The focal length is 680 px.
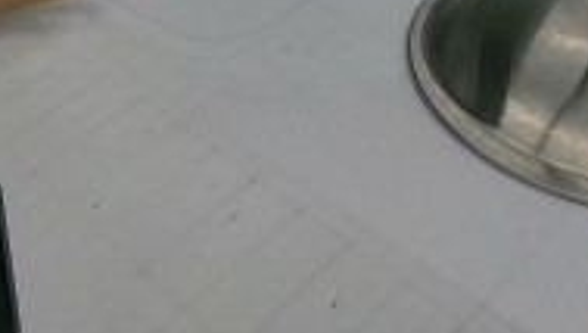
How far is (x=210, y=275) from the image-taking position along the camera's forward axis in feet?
0.638

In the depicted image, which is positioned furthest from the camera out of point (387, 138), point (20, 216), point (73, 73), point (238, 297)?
point (73, 73)

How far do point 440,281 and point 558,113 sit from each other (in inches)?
3.10

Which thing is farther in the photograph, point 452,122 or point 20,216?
point 452,122

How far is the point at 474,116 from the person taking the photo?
0.764 feet

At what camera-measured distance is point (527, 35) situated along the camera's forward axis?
0.260 m

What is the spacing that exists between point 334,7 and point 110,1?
0.317 feet

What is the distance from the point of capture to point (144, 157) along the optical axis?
22.7 centimetres

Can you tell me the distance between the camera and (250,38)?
0.270 m

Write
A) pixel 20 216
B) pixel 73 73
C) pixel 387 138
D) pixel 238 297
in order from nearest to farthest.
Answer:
1. pixel 238 297
2. pixel 20 216
3. pixel 387 138
4. pixel 73 73

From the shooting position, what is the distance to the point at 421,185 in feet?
0.712

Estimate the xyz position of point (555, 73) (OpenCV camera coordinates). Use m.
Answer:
(0.091, -0.033, 0.245)

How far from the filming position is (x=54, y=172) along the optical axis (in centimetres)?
22.3

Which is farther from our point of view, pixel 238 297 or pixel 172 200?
pixel 172 200

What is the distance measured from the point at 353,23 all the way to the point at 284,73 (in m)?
0.041

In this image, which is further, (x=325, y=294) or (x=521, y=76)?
(x=521, y=76)

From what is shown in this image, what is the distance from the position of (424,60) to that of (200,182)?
9.6 cm

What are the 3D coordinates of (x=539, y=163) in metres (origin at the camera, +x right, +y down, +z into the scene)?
(0.077, -0.001, 0.219)

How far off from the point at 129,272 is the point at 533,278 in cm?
11.6

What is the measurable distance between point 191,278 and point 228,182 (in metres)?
0.038

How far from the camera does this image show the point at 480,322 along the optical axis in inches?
7.25

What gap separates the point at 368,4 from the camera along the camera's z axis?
0.285 metres

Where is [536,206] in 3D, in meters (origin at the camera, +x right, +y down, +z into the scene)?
(0.074, 0.012, 0.211)
